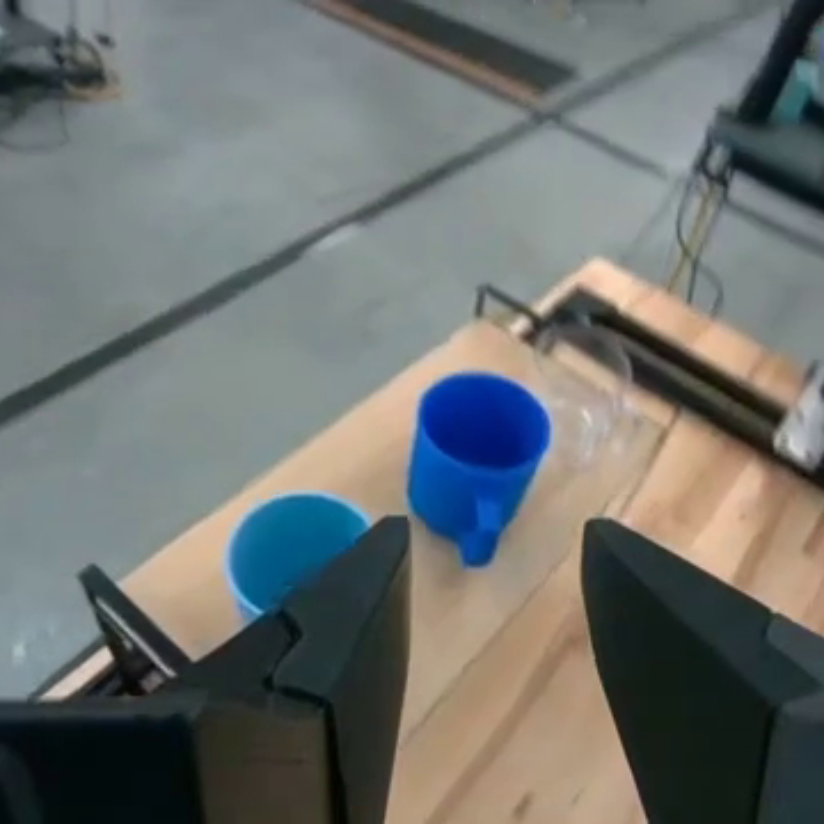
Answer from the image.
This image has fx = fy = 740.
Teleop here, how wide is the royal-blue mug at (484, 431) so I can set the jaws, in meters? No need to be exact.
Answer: It measures about 0.08 m.
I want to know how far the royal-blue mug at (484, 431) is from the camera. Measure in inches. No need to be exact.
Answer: Around 20 in.
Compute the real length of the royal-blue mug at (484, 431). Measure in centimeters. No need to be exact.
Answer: I'd guess 11 cm.
